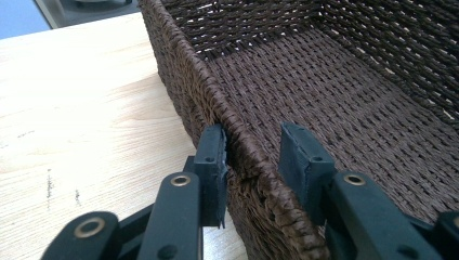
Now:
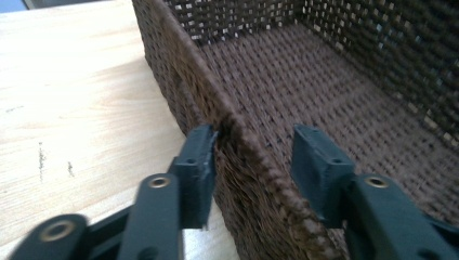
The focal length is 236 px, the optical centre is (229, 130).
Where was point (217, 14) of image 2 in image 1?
[229, 26]
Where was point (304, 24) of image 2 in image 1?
[321, 29]
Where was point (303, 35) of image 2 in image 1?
[321, 40]
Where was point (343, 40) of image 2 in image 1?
[365, 45]
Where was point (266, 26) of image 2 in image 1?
[281, 34]
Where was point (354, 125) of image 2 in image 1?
[381, 141]
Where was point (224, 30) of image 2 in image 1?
[238, 41]
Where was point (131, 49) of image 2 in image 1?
[141, 65]
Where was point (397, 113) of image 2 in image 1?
[431, 125]
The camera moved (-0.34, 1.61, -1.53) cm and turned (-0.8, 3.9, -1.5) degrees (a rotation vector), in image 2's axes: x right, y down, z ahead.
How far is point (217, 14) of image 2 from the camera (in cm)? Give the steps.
In image 1: (229, 26)
Lens distortion: small
With the camera's turn undone = (229, 26) rotated by (0.8, -3.9, 1.5) degrees = (216, 22)
Disparity in y = 22 - 14 = 8 px, too small to triangulate
Depth by eye: about 28.6 cm
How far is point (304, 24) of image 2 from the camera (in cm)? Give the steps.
In image 1: (321, 29)
Lens distortion: small
With the camera's turn undone = (321, 29) rotated by (0.8, -3.9, 1.5) degrees = (306, 30)
Disparity in y = 30 - 24 = 6 px, too small to triangulate
Depth by eye: about 35.5 cm
